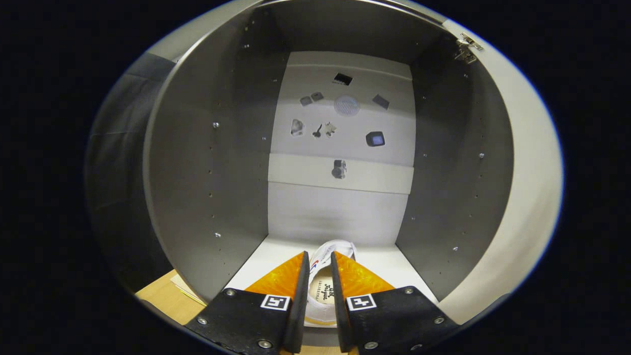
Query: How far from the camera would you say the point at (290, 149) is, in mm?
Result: 374 millimetres
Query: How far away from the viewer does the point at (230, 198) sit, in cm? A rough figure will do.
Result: 23 centimetres
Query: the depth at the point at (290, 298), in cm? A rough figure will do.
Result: 7 centimetres
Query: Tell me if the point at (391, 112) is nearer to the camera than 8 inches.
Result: nope
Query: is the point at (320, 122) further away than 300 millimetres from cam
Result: yep
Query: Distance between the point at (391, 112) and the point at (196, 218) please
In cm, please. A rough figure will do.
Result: 45 centimetres
